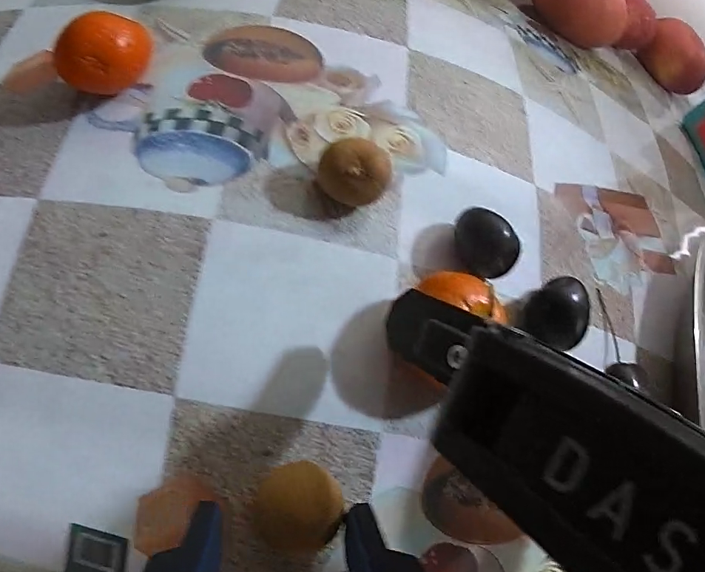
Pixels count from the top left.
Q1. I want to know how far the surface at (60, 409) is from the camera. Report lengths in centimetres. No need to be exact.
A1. Depth: 11 cm.

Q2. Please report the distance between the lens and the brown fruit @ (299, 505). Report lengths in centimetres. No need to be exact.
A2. Depth: 11 cm.

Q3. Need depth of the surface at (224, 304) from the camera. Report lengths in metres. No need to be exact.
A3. The depth is 0.14 m.

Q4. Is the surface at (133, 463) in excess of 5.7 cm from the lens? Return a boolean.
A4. true

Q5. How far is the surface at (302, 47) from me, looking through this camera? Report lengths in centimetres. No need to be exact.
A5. Its depth is about 19 cm.

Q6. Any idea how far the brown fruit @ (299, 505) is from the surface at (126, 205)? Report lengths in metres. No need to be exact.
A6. ~0.11 m

